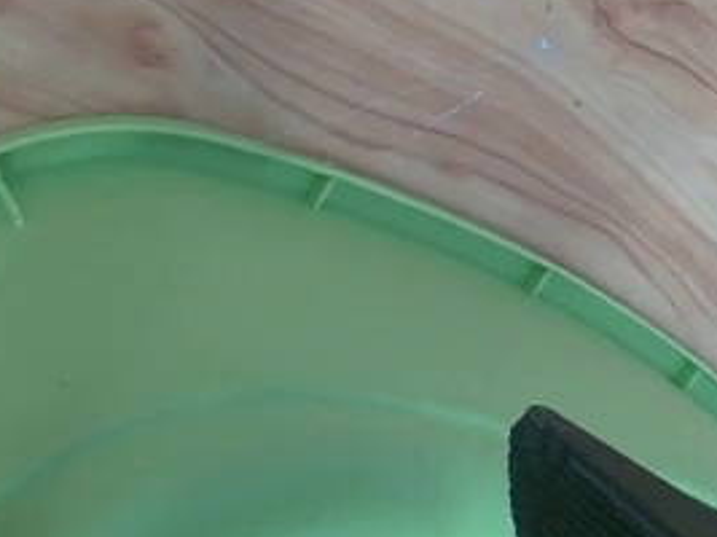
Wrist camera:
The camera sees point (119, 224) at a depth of 0.19 metres.
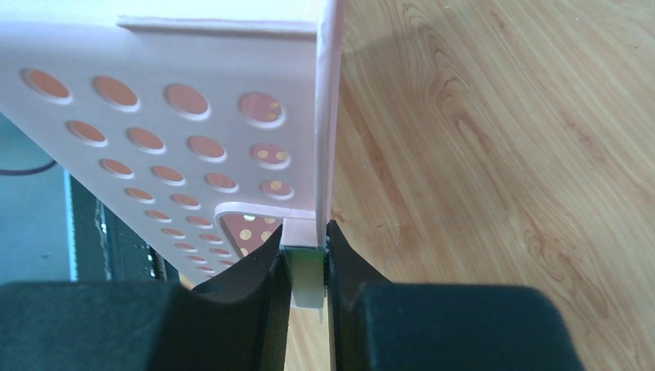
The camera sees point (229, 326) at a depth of 0.05 metres.
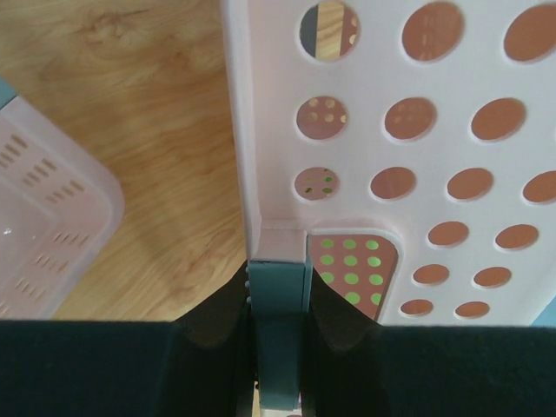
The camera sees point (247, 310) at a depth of 0.09 metres.
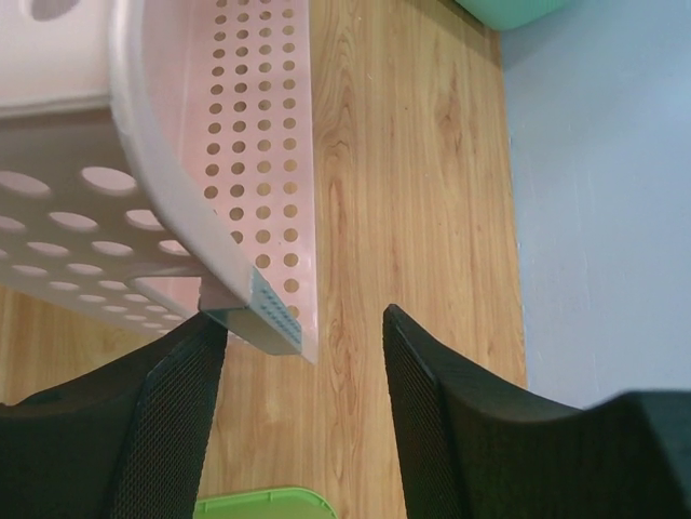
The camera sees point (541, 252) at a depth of 0.64 metres.
